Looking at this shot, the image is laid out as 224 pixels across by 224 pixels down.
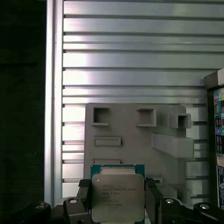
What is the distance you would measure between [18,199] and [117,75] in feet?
3.794

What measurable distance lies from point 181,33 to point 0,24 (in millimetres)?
1273

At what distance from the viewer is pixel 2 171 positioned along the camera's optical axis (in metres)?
1.155

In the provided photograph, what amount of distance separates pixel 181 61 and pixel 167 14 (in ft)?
0.374

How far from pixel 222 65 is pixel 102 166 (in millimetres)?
402

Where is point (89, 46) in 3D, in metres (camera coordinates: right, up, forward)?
(-0.051, 0.145, 0.408)

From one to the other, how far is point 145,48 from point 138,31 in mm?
41

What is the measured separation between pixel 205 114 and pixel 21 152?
1126 mm

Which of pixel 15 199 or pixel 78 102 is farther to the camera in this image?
pixel 15 199

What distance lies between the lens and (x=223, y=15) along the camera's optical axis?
433mm

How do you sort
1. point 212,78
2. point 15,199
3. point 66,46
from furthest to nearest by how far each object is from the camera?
point 15,199
point 66,46
point 212,78

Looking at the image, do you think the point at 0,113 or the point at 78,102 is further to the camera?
the point at 0,113

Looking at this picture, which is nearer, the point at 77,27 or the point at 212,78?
the point at 212,78

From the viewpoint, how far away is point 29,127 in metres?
1.188

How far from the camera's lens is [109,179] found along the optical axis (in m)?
0.147

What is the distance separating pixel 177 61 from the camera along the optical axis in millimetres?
419

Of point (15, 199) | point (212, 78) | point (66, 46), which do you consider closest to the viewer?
point (212, 78)

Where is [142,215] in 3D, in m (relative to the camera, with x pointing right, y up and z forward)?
(0.024, -0.082, 0.147)

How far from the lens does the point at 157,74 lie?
1.359 ft

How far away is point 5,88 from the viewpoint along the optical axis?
1194 millimetres

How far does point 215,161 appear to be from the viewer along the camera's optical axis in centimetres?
39.3

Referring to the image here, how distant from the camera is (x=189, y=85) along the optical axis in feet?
1.371

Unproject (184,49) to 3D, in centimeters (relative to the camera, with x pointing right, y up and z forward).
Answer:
(16.4, 14.2, 42.2)
